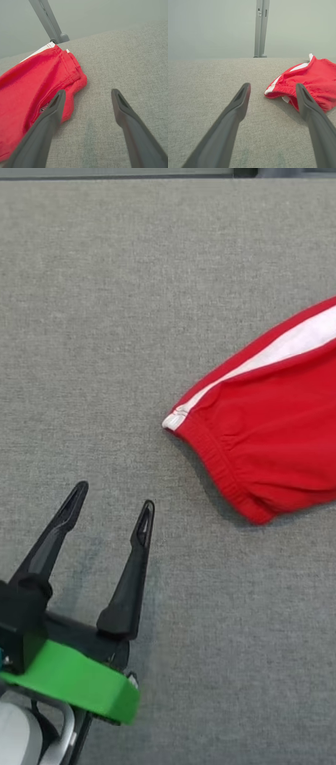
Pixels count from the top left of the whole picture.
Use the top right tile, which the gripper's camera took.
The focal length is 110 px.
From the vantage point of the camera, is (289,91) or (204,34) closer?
(289,91)

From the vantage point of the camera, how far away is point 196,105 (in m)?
0.22

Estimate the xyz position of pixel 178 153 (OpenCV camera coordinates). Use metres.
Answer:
(-0.094, 0.089, 0.160)

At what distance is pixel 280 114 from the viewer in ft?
0.67

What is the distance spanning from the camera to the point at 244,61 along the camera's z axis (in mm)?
386

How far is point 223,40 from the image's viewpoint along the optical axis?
0.65 metres

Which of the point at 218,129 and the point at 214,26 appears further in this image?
the point at 214,26

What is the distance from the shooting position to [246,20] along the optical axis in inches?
24.19

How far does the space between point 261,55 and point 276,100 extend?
57.2 centimetres

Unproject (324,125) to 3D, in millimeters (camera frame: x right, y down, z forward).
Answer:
(42, 24, 61)

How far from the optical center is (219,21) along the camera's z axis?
596 millimetres

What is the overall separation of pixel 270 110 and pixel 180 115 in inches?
6.00

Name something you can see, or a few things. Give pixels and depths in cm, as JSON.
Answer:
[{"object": "grey post", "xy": [260, 28], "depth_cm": 65.2}]

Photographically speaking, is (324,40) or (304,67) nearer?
(304,67)

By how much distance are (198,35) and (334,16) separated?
33.49 inches

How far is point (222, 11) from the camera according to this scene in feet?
1.87

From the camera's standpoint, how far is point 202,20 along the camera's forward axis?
0.58 meters

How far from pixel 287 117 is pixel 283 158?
0.218 ft
